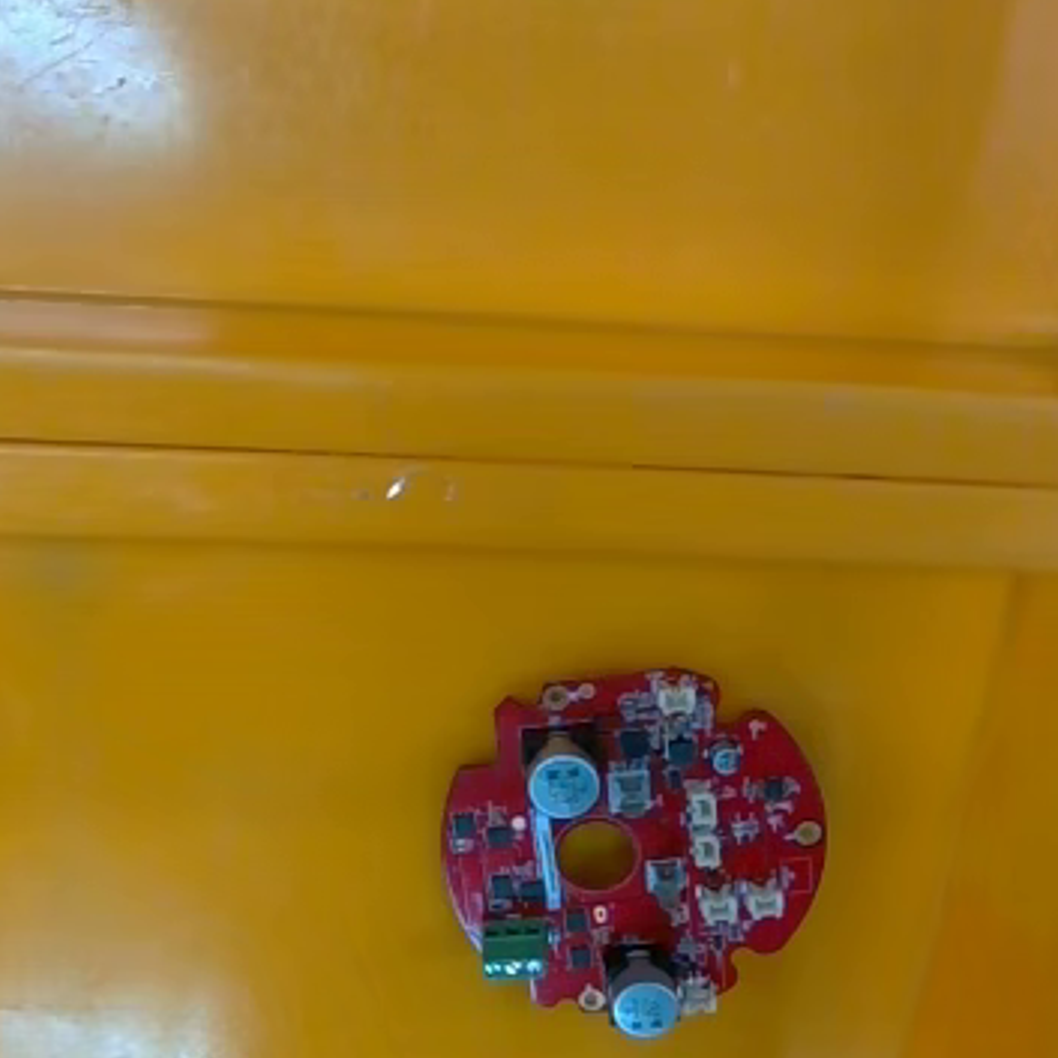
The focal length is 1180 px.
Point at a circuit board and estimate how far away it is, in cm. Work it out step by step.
Pixel: (627, 840)
Opposite edges: (489, 762), (787, 940)
Size in pixels = √((787 − 489)² + (940 − 762)²) = 347 px
Physical size ≈ 8.6 cm
Depth = focal length × physical size ÷ size in pixels = 1180 × 8.6 ÷ 347 = 29.2 cm
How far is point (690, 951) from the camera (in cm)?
29.1
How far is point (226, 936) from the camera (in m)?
0.295
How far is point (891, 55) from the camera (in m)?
0.235
